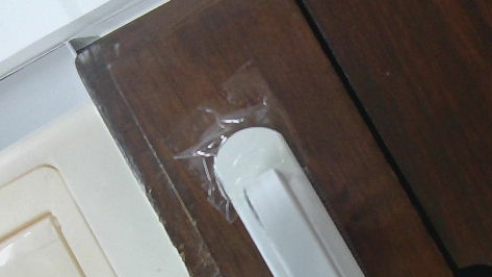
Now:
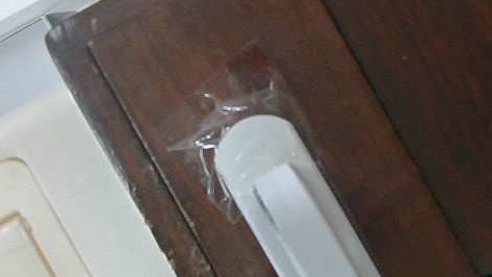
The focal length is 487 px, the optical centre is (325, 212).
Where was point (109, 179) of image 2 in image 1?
[129, 183]
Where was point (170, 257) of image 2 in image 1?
[180, 251]
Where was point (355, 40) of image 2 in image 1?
[344, 59]
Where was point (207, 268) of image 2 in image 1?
[212, 260]
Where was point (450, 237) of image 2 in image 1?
[431, 233]
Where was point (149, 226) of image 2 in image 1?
[162, 223]
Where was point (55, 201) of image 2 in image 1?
[82, 202]
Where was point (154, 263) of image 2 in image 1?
[166, 256]
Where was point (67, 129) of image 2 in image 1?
[92, 139]
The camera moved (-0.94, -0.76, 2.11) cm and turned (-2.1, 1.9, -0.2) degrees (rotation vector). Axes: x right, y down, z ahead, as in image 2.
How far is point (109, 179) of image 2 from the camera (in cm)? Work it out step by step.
In image 1: (129, 183)
Lens distortion: small
With the camera's turn undone = (129, 183) rotated by (2.1, -1.9, 0.2) degrees = (110, 164)
Shift in y = 164 − 179 = -15 px
Pixels from centre = 164 − 212 = -48 px
Depth = (focal length × move down − pixels from centre × move ahead) ÷ shift = (487 × (-0.76) − (-48) × 2.11) ÷ (-15) = (-370.12 − (-101.28)) ÷ (-15) = -268.84 ÷ (-15) = 17.9 cm
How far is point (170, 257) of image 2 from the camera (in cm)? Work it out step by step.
In image 1: (180, 251)
Lens distortion: small
With the camera's turn undone = (180, 251) rotated by (2.1, -1.9, 0.2) degrees = (162, 233)
Shift in y = 233 − 257 = -24 px
Pixels from centre = 233 − 212 = 21 px
Depth = (focal length × move down − pixels from centre × move ahead) ÷ shift = (487 × (-0.76) − 21 × 2.11) ÷ (-24) = (-370.12 − 44.31) ÷ (-24) = -414.43 ÷ (-24) = 17.3 cm
